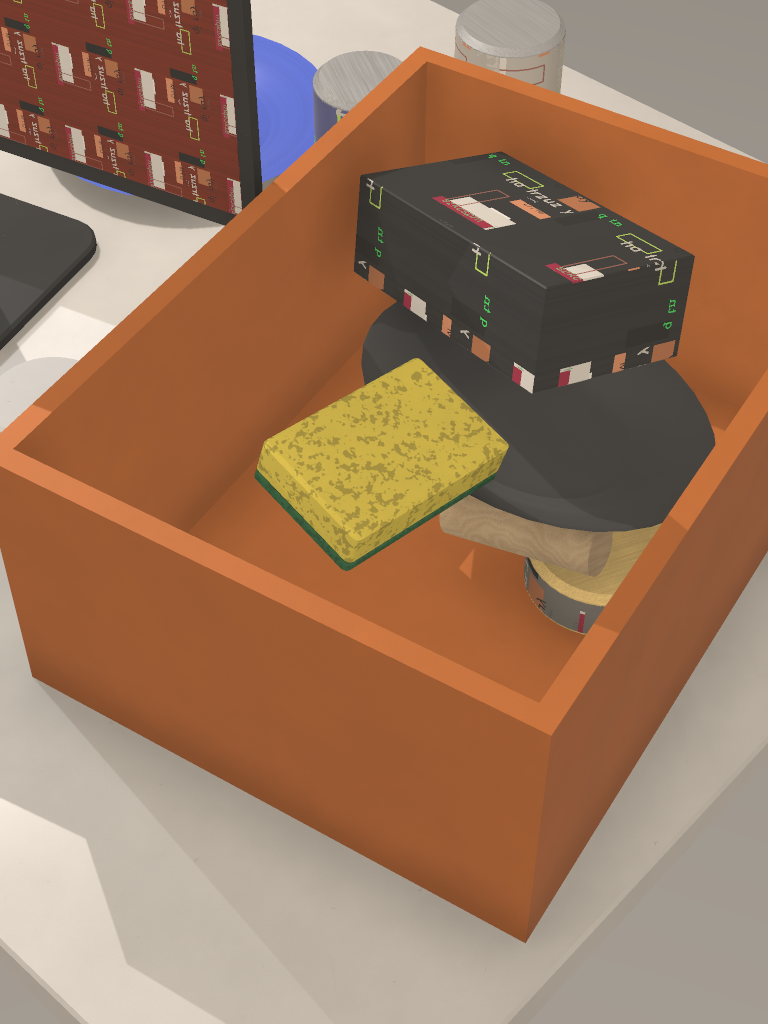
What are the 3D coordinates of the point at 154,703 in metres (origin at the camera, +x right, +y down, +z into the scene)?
(-0.115, 0.096, 0.863)

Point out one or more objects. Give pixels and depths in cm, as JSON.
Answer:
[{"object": "box", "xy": [522, 269], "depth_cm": 87.7}, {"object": "sponge", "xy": [379, 462], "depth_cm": 83.3}]

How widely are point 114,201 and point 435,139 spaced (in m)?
0.265

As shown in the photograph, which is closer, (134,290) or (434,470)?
(434,470)

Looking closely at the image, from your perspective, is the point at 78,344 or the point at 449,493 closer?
the point at 449,493

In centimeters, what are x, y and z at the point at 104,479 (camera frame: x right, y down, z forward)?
(-14.3, -1.7, 88.2)

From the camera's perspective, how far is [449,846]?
79.4cm

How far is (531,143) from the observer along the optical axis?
101.2cm

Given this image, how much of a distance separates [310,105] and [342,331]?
0.267 meters

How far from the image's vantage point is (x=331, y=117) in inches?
42.57

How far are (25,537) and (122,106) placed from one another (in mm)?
268

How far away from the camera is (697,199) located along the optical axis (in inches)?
38.31

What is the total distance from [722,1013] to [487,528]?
2.688 feet

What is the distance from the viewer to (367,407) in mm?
853

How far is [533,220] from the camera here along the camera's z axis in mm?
935

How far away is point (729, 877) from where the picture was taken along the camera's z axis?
165.4cm

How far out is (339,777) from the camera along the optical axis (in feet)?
2.651

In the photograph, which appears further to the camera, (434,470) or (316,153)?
(316,153)
